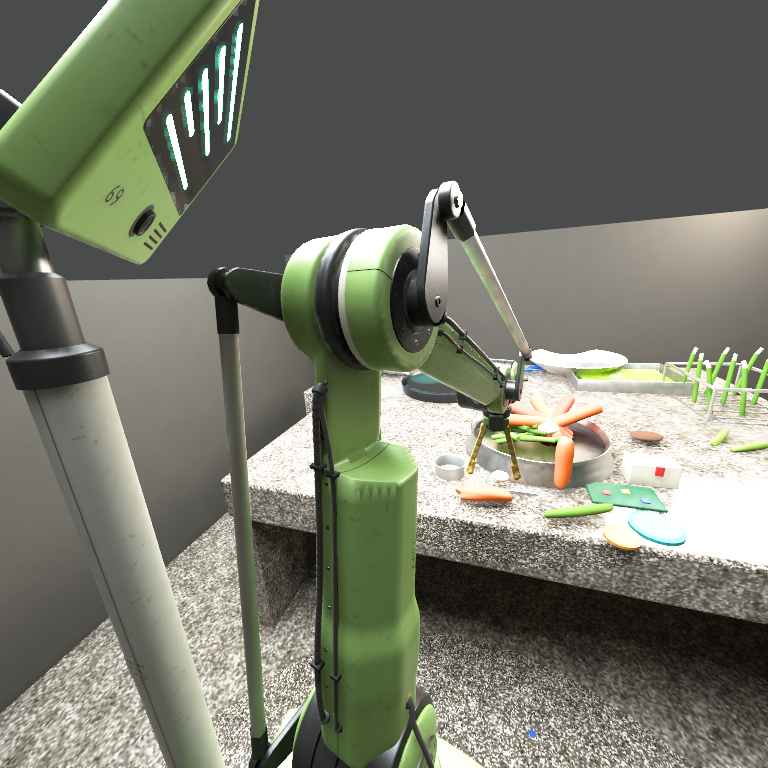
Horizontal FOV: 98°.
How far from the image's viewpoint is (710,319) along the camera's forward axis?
2314 mm

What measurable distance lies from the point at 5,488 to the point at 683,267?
3.846 meters

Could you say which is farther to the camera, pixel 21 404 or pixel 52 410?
pixel 21 404

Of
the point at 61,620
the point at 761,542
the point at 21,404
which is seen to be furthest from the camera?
the point at 61,620

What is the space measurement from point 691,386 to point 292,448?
85.56 inches

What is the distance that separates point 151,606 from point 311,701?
21.1cm

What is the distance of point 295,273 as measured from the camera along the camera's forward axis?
0.266m

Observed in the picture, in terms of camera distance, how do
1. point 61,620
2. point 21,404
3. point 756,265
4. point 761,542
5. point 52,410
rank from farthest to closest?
point 756,265
point 61,620
point 21,404
point 761,542
point 52,410

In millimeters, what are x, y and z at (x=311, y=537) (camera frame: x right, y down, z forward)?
(-403, 853, 1844)

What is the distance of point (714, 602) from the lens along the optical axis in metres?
0.866

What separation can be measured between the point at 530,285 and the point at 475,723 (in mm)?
2565

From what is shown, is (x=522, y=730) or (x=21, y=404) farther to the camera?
(x=21, y=404)

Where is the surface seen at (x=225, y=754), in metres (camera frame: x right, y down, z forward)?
(-0.545, 1.273, 1.140)

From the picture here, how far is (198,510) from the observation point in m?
2.144

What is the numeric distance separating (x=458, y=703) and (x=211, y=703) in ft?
3.108

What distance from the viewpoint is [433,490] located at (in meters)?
1.175

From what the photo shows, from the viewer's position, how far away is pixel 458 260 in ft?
8.854

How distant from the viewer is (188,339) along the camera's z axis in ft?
6.647

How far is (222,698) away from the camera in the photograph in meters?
1.297

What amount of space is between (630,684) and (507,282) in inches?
93.92

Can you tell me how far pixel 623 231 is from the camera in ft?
7.595

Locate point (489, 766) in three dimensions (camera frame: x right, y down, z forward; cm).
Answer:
(34.2, 123.8, 107.4)

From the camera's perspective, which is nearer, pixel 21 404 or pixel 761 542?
pixel 761 542
